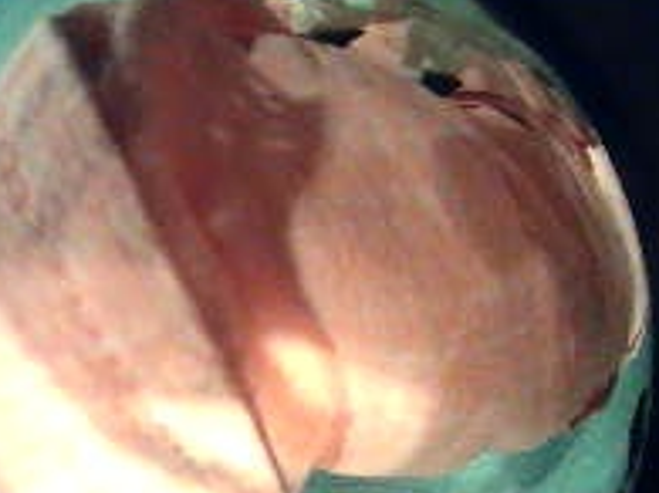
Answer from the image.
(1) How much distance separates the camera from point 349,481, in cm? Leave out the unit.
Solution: 7.8
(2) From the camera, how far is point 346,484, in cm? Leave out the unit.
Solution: 7.8
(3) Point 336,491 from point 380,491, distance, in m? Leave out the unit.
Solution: 0.019
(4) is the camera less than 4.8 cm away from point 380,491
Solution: nope
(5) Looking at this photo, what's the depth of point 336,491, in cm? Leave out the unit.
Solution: 7.7
